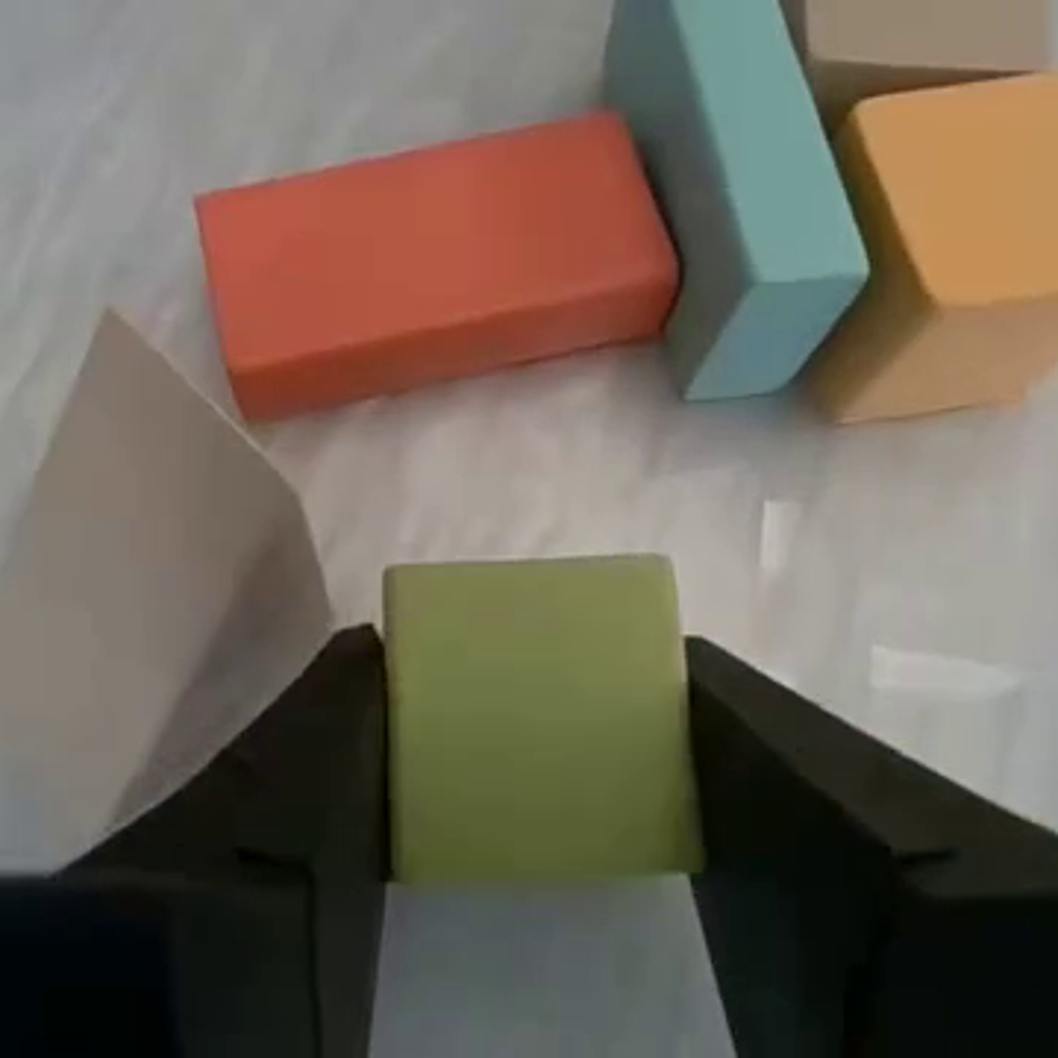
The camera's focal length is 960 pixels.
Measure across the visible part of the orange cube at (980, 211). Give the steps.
True size ≈ 4.1 cm
Edges: (964, 84), (1004, 402)
Size in the image = sqrt((1004 - 964)^2 + (402 - 84)^2) = 321 px
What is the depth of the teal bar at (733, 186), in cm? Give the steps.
True size ≈ 2.2 cm
Edges: (662, 205), (833, 161)
Size in the image = sqrt((833 - 662)^2 + (205 - 161)^2) = 177 px
Depth = focal length * true size / size in the image = 960 * 2.2 / 177 = 11.9 cm
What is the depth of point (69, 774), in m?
0.12
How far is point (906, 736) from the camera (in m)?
0.12
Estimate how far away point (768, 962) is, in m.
0.07
